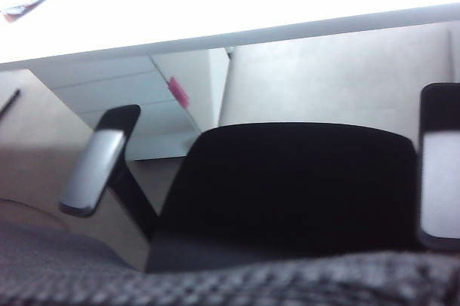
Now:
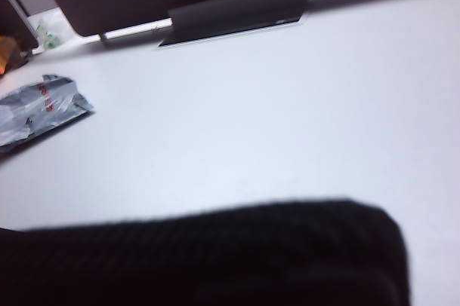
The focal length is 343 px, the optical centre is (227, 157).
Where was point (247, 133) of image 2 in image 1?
out of view
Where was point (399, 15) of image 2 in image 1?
out of view
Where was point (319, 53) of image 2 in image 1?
out of view
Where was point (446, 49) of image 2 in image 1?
out of view
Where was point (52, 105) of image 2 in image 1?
out of view
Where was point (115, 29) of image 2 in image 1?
out of view
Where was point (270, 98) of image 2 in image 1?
out of view
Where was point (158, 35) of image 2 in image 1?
out of view
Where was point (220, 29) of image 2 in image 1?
out of view
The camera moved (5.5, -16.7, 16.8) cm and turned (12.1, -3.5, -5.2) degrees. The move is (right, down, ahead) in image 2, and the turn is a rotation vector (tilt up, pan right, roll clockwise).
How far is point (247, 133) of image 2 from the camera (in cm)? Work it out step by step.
In image 1: out of view, so can't triangulate
Depth by eye ≈ 48.4 cm
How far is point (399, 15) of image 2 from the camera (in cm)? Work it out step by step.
In image 1: out of view, so can't triangulate
Depth by eye ≈ 59.3 cm
